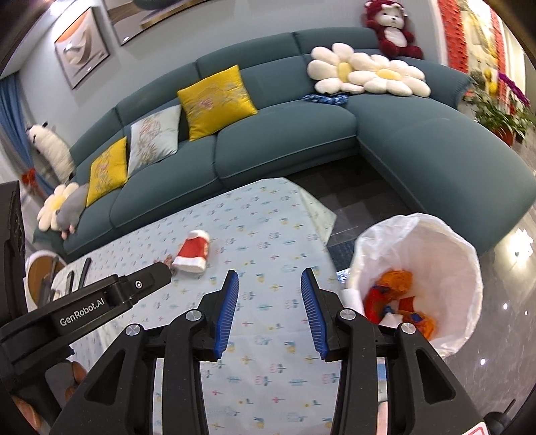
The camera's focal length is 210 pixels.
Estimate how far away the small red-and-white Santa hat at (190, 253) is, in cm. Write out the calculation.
Real size: about 9.4 cm
Edges: (188, 273), (194, 229)
Size in the image = sqrt((194 - 188)^2 + (273 - 229)^2) = 44 px
Depth = focal length * real size / size in the image = 210 * 9.4 / 44 = 44.9 cm
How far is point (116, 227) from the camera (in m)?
0.953
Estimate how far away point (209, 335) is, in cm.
7.3
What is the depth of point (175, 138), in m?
1.073
